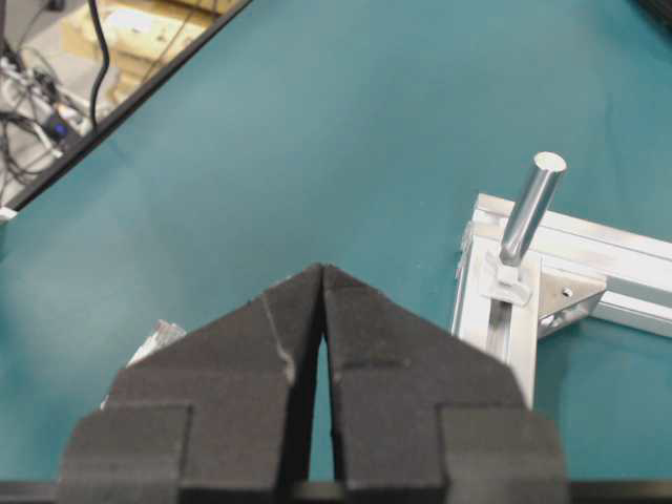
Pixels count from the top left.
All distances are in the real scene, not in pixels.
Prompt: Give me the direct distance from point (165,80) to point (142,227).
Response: 11.7 cm

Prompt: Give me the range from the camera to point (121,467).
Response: 6.7 cm

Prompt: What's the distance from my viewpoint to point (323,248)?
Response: 30.1 cm

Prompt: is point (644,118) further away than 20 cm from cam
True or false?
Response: true

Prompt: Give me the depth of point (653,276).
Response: 28.9 cm

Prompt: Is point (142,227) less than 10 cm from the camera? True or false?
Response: false

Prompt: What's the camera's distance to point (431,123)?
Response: 37.2 cm

